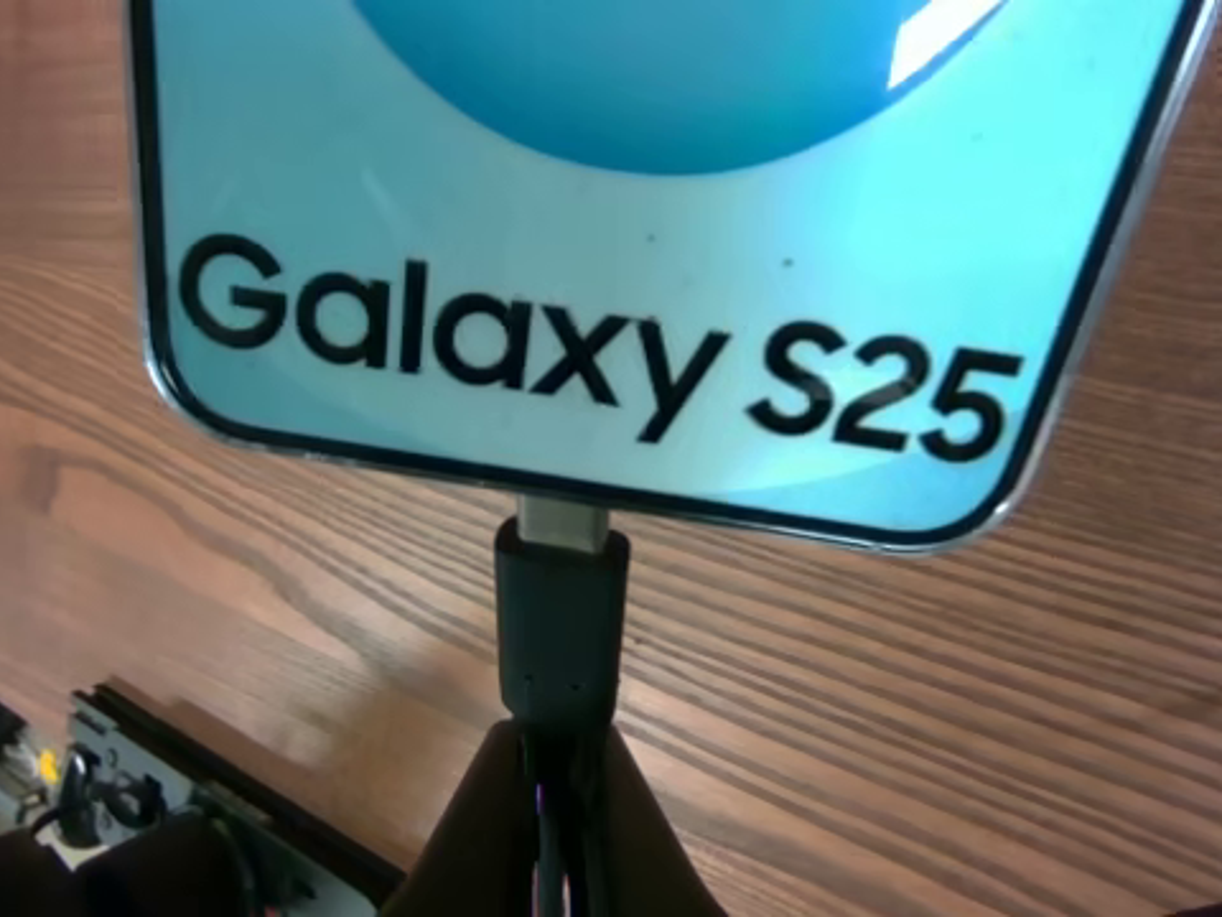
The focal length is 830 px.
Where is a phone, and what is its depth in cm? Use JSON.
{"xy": [640, 230], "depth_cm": 5.8}
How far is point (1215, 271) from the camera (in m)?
0.220
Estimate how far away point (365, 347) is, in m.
0.063
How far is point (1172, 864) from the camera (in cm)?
23.2
